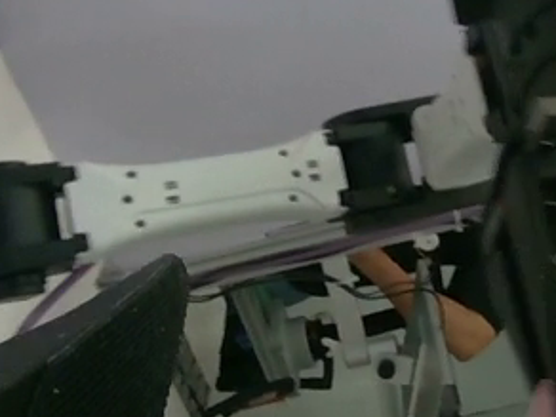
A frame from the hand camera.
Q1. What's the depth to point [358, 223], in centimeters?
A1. 56.3 cm

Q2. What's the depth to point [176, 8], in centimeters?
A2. 75.0 cm

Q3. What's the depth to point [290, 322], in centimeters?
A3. 155.7 cm

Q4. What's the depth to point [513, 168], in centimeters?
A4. 20.4 cm

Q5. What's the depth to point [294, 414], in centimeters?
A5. 282.1 cm

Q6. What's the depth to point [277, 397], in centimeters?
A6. 114.2 cm

